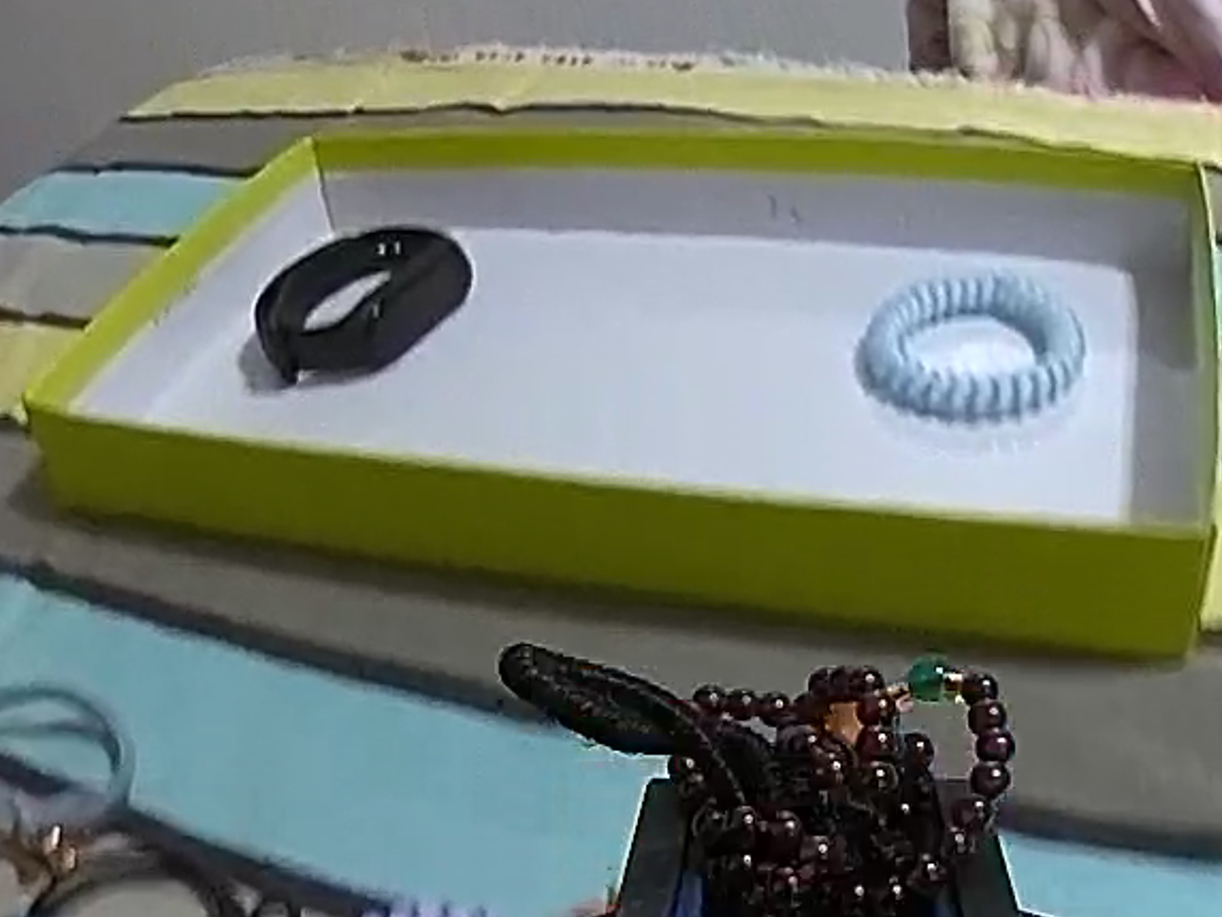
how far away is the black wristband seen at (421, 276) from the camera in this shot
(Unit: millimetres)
344 millimetres

